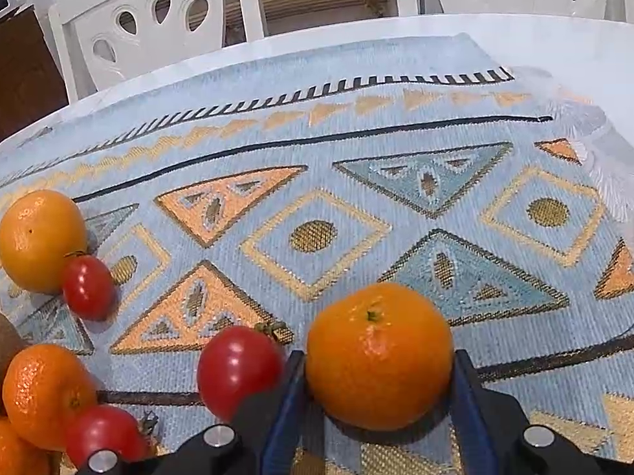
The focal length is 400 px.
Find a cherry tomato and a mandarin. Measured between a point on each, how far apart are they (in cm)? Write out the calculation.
Cherry tomato: pixel (239, 371), depth: about 11.1 cm
Mandarin: pixel (380, 356), depth: about 10.0 cm
Gap across the image: about 4.3 cm
Depth gap = 11.1 - 10.0 = 1.1 cm
Distance = sqrt(gap across the image^2 + depth gap^2) = sqrt(4.3^2 + 1.1^2) = 4.4 cm
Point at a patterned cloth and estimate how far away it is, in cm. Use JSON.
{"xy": [441, 223], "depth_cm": 16.1}
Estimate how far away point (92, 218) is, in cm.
19.5
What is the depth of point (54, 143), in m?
0.30
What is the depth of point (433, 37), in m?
0.32
